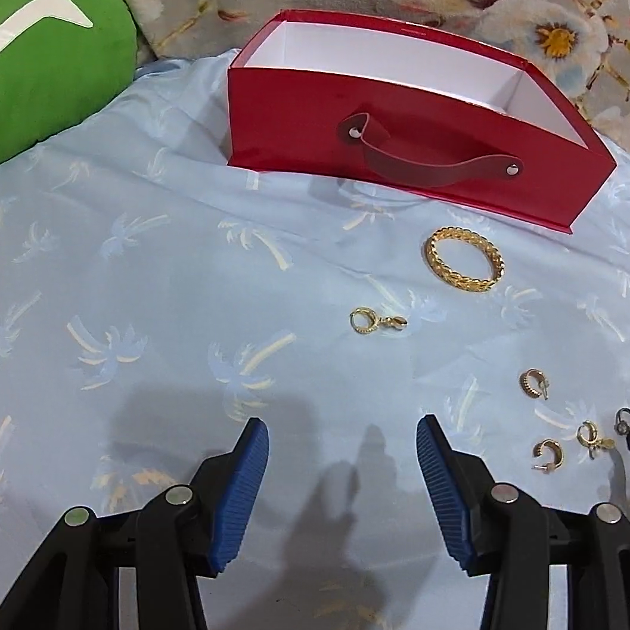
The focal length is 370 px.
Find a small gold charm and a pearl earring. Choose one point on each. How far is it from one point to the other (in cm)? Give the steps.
Small gold charm: pixel (378, 320), depth ≈ 20.2 cm
Pearl earring: pixel (592, 437), depth ≈ 17.8 cm
Gap across the image ≈ 15.1 cm
Depth gap = 20.2 - 17.8 = 2.4 cm
Total distance = √(gap across the image² + depth gap²) = √(15.1² + 2.4²) = 15.3 cm
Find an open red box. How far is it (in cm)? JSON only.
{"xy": [401, 121], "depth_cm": 23.2}
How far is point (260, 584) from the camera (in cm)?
11.7
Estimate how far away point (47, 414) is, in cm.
13.6
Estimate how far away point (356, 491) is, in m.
0.147
